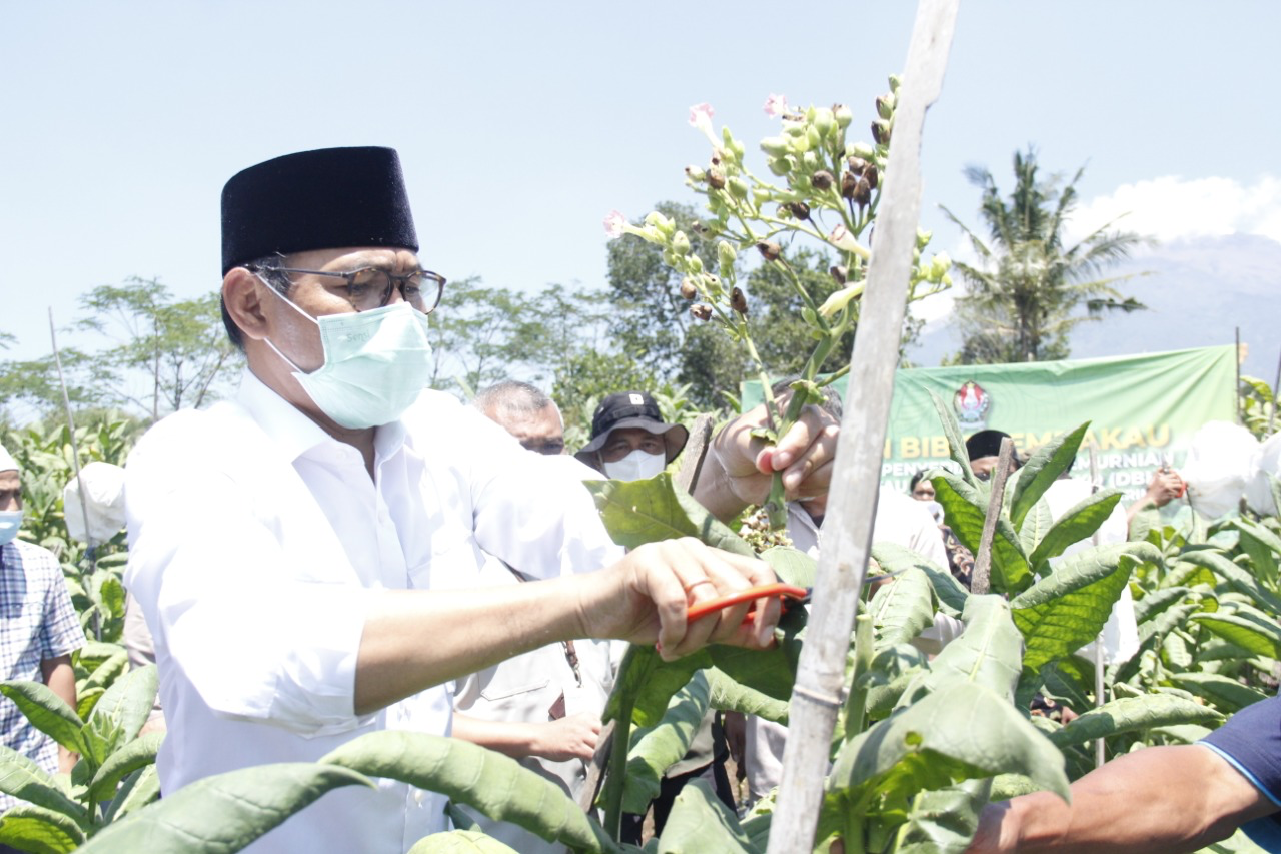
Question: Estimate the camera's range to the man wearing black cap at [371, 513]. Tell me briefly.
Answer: Measured from the camera, the man wearing black cap at [371, 513] is 1.78 m away.

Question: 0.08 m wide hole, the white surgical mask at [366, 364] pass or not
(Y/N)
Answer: N

